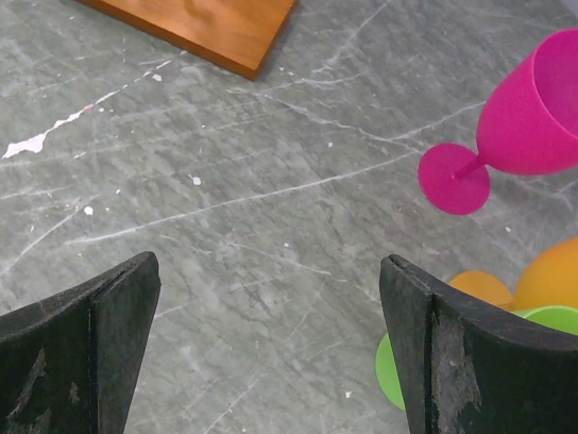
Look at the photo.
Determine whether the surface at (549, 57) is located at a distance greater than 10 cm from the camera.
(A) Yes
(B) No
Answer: A
